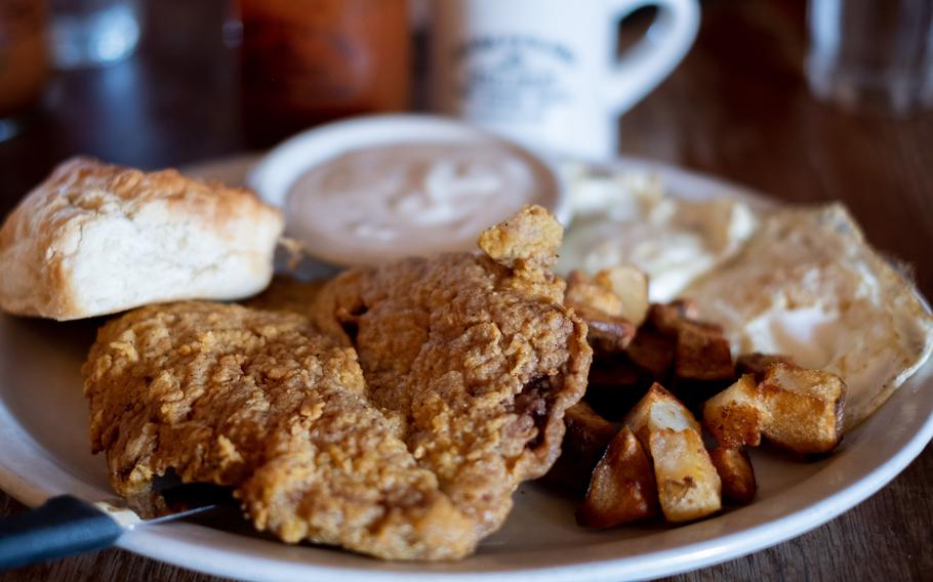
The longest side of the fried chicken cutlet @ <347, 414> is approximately 0.130m.
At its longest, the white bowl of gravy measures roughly 0.113m.
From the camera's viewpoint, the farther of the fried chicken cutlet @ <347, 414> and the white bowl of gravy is the white bowl of gravy.
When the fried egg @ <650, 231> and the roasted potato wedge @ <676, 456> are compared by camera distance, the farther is the fried egg.
